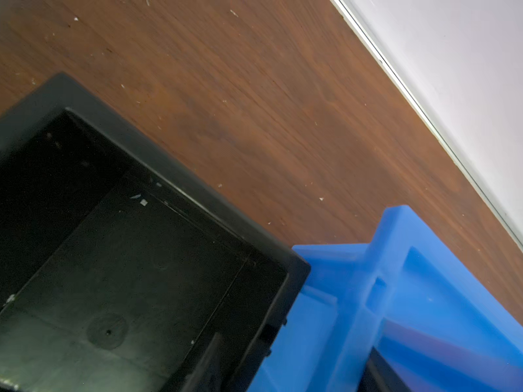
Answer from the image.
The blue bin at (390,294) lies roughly 5 centimetres from the fingertips.
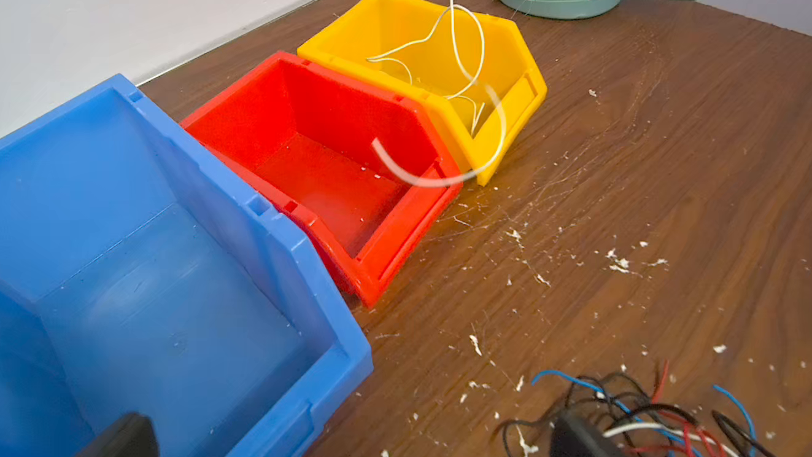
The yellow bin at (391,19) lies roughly 38 centimetres from the fingertips.
